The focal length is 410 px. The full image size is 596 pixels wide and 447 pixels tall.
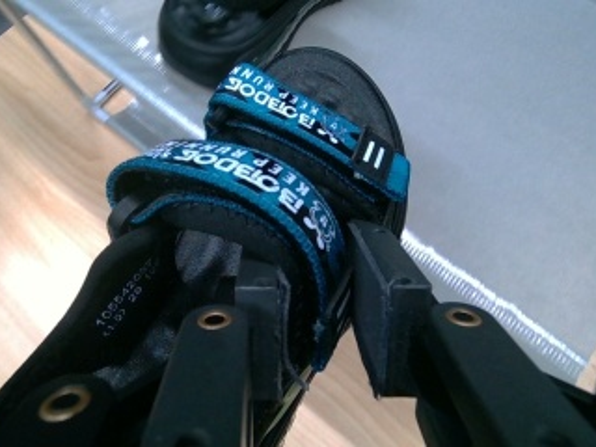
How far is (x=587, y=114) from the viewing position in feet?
0.772

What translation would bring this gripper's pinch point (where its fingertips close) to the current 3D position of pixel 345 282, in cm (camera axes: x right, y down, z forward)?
(0.7, 0.6, -1.5)

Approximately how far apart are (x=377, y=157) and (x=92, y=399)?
9.0cm

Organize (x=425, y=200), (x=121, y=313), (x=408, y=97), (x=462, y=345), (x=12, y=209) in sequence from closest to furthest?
1. (x=462, y=345)
2. (x=121, y=313)
3. (x=425, y=200)
4. (x=408, y=97)
5. (x=12, y=209)

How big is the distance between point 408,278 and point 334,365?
0.313 m

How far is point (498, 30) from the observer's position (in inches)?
9.98

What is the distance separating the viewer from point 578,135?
0.759 ft

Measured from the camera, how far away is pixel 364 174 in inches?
4.30

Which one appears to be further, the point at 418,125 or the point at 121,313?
the point at 418,125

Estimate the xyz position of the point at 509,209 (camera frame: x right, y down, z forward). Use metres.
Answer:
(0.112, -0.007, 0.219)

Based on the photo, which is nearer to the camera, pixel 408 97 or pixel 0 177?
pixel 408 97

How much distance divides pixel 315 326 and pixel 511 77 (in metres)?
0.222

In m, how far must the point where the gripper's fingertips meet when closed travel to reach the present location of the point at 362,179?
0.025

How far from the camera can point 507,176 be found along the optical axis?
22.5cm

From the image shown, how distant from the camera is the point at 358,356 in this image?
14.56 inches

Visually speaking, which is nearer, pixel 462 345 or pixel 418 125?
pixel 462 345

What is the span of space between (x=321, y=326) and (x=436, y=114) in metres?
0.184

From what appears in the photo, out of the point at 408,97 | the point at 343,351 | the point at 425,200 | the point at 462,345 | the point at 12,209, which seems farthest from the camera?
the point at 12,209

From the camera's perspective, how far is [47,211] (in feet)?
1.350

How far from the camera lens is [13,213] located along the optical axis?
41.1 cm

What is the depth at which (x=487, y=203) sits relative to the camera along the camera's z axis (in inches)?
8.67

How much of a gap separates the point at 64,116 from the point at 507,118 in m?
0.441

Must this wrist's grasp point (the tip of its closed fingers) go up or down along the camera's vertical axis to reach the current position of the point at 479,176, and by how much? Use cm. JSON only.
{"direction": "up", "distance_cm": 3.5}

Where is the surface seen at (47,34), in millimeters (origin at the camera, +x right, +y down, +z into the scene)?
(-305, -230, 476)

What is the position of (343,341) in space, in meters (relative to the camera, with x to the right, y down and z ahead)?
(0.042, 0.109, 0.374)

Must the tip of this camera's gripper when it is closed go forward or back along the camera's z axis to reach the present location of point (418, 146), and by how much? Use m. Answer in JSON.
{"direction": "forward", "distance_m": 0.119}
